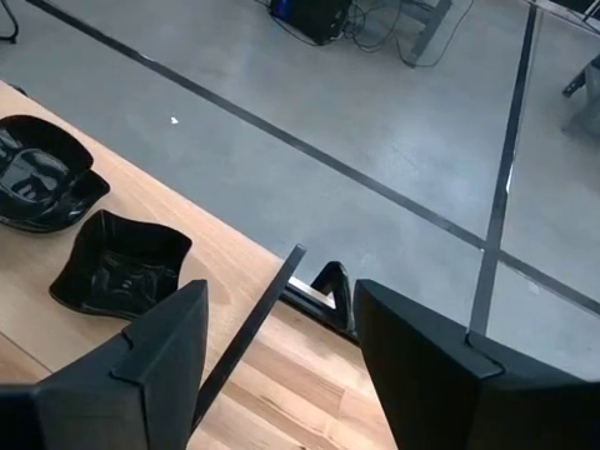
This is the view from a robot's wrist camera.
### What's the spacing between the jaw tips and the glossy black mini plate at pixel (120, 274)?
approximately 10.3 inches

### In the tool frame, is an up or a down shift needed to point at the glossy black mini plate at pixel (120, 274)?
down

